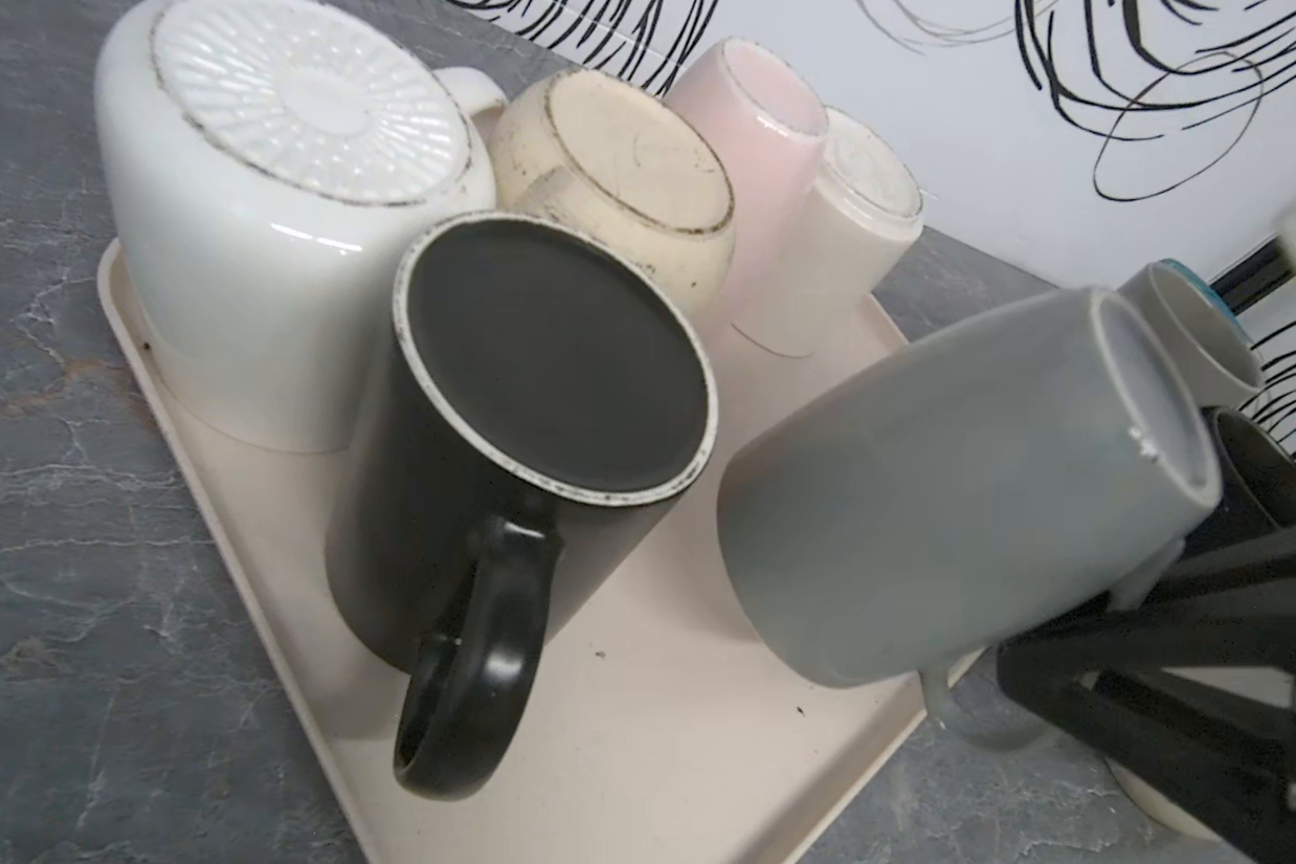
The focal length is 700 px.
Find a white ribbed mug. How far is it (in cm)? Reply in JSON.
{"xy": [273, 218], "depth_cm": 15.3}
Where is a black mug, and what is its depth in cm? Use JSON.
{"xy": [556, 372], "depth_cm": 15.5}
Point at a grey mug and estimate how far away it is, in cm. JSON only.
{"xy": [925, 501], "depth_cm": 16.7}
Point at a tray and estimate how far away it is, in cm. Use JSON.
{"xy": [708, 741], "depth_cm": 24.2}
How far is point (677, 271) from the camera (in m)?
0.212
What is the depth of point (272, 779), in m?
0.180
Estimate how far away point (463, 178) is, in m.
0.182
